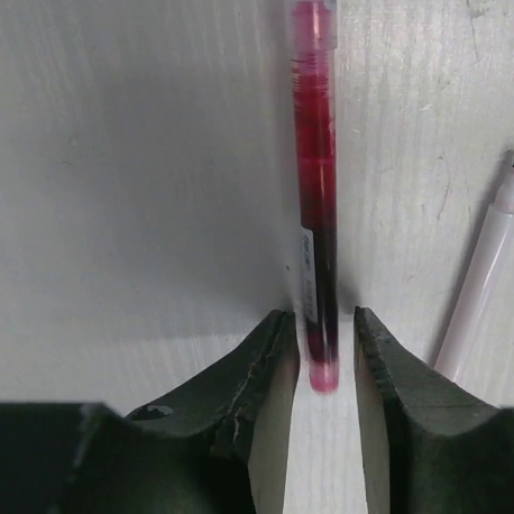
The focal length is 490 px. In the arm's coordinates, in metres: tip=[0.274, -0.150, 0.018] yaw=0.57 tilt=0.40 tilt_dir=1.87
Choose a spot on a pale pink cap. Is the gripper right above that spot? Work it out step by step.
Pale pink cap: pixel (326, 370)
Where the gripper would land: (322, 309)
Offset right in the image ≈ 0.001 m
Offset up in the image ≈ -0.021 m
Image right, in the arm's axes = (cos(yaw), sin(yaw)) = (cos(0.57), sin(0.57)) = (0.842, 0.540)
Image up, in the arm's axes = (-sin(yaw), cos(yaw)) = (-0.540, 0.842)
Move = offset right × image right + offset up × image up = 0.001 × (0.842, 0.540) + (-0.021) × (-0.540, 0.842) = (0.012, -0.017) m
Goal = tip + move = (0.274, -0.150) + (0.012, -0.017) = (0.286, -0.167) m
Length of the move = √(0.012² + (-0.017)²) = 0.021 m
Lined up (within 0.02 m)? 0.021 ≥ 0.02, so no
